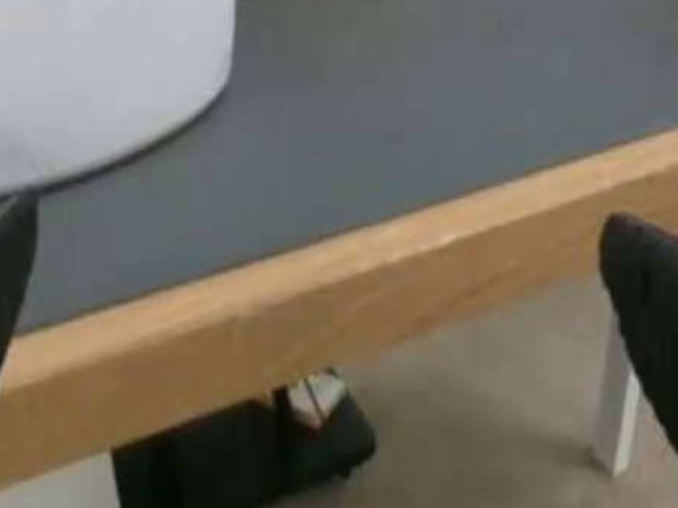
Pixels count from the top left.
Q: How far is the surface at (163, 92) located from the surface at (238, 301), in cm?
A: 9.8
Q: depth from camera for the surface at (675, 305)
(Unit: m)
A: 0.114
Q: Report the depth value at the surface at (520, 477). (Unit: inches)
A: 51.6
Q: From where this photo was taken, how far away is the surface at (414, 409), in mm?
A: 1449
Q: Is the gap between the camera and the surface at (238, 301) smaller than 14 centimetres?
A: no
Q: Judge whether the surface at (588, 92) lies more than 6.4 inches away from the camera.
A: yes
